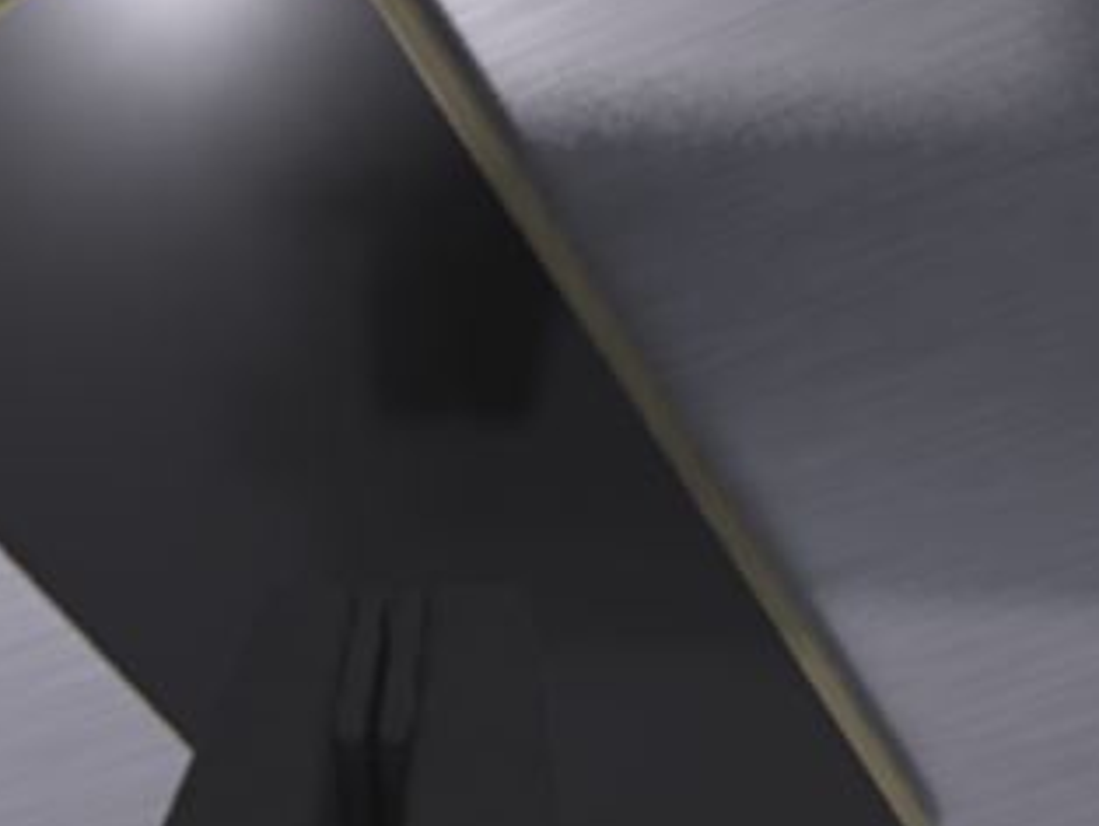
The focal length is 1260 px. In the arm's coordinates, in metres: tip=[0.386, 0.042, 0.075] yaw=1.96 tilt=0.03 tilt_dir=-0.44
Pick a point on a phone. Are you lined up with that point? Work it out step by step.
Phone: at (320, 376)
Going straight down, the gripper lands at: (431, 486)
Offset right in the picture ≈ -0.011 m
Offset up in the picture ≈ 0.013 m
Picture right, in the arm's axes = (cos(yaw), sin(yaw)) = (cos(1.96), sin(1.96)) = (-0.379, 0.925)
Picture up, in the arm's axes = (-sin(yaw), cos(yaw)) = (-0.925, -0.379)
Move = offset right × picture right + offset up × picture up = -0.011 × (-0.379, 0.925) + 0.013 × (-0.925, -0.379) = (-0.008, -0.015) m
Goal = tip + move = (0.386, 0.042) + (-0.008, -0.015) = (0.378, 0.027) m
Length of the move = √((-0.008)² + (-0.015)²) = 0.017 m
Lined up (within 0.02 m)? 0.017 < 0.02, so yes
